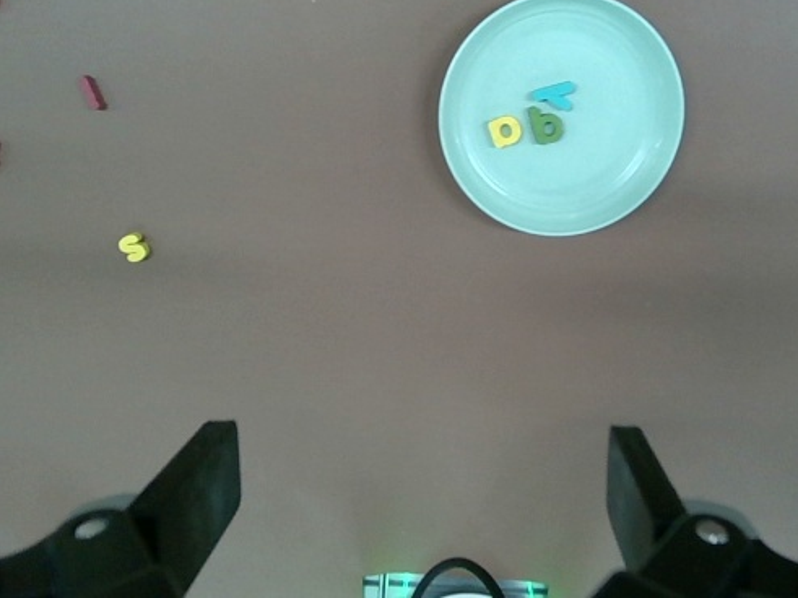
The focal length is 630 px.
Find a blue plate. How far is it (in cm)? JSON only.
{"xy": [561, 93], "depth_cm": 51.9}
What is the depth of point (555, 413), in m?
0.61
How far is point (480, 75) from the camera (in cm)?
51.7
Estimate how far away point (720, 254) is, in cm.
56.8
